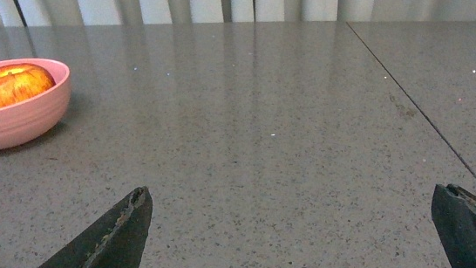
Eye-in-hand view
To be in line with the apple, the fingertips should slide 0.248 meters left.
Along where the gripper points, the separation between its tips and the bowl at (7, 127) is 0.182 meters.
The fingertips would draw level with the apple after a forward move of 0.224 meters.
Relative to the gripper, the bowl is on the left.
